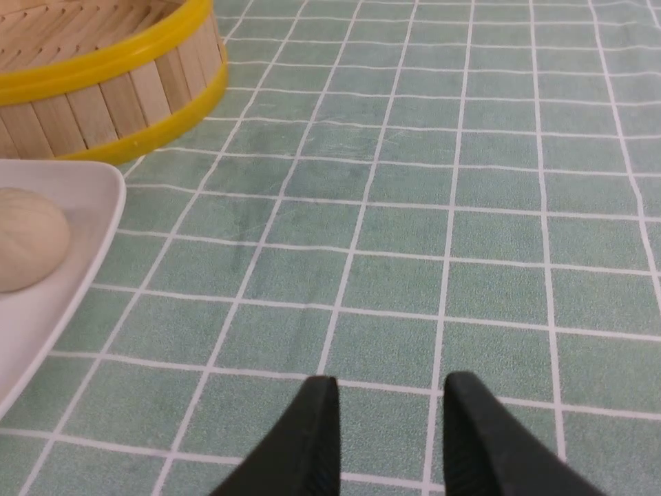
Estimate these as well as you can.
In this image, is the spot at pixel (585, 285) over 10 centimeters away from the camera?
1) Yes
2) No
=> 1)
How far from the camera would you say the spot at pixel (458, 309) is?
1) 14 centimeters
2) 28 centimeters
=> 2)
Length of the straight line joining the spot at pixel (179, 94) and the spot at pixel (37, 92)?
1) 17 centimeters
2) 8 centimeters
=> 2)
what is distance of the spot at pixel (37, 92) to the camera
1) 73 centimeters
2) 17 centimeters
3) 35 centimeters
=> 3)
